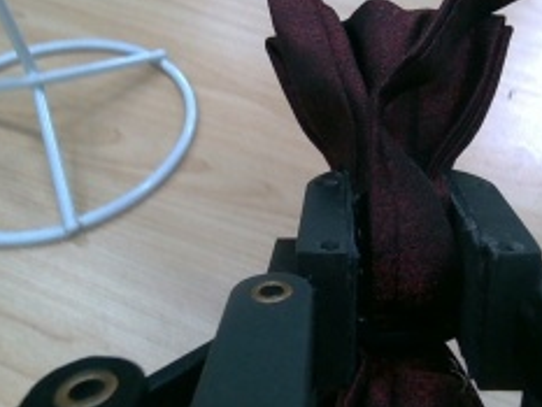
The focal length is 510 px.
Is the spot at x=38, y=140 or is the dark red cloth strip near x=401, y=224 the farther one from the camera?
the spot at x=38, y=140
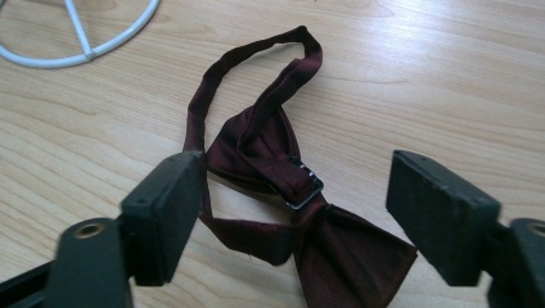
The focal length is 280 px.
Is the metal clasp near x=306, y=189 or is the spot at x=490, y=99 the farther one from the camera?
the spot at x=490, y=99
